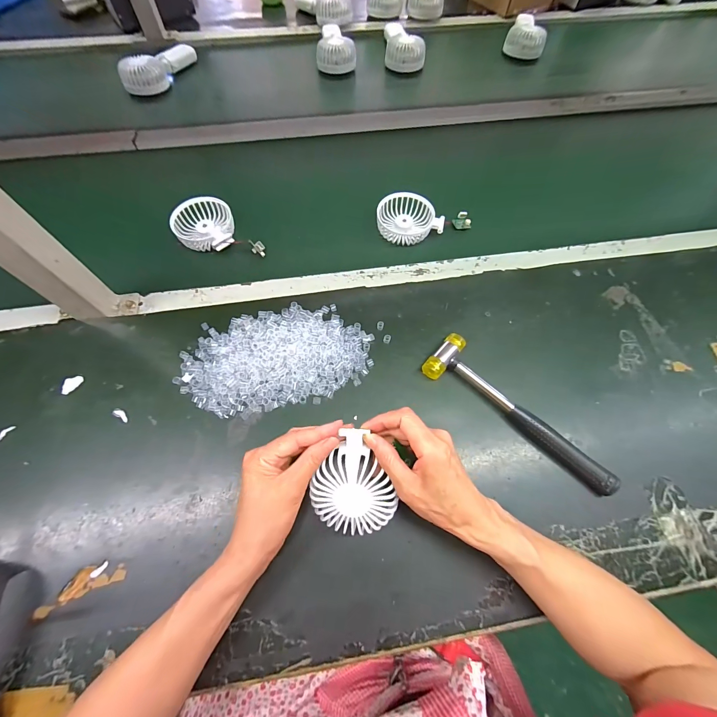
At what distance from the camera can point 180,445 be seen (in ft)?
1.207

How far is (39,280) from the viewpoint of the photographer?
0.363 metres

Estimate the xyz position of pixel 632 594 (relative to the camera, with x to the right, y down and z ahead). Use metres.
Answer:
(0.242, 0.209, 0.289)

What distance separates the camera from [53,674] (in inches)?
11.39

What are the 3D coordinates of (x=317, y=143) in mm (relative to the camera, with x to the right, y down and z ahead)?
(-94, -493, 752)

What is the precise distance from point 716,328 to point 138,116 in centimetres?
111.1

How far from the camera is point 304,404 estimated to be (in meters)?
0.388

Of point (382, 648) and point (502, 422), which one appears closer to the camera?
point (382, 648)

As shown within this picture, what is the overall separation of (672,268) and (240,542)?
2.181ft

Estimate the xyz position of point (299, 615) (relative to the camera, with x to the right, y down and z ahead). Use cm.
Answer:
(-5.7, 24.7, 31.4)

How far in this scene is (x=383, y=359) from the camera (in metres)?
0.414

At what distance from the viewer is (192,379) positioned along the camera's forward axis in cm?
39.3

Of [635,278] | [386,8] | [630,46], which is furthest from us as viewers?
[630,46]

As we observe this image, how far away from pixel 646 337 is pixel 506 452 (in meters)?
0.261

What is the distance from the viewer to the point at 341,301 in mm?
443

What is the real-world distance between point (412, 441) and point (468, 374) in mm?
150

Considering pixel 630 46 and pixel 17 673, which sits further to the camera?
pixel 630 46

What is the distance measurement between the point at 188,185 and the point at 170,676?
2.526 feet

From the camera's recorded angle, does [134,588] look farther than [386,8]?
No

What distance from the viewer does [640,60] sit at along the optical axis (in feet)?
3.173

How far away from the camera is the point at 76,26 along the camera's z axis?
80.7cm

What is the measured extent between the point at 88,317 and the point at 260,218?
0.479m

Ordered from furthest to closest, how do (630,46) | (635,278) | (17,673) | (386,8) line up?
(630,46)
(386,8)
(635,278)
(17,673)
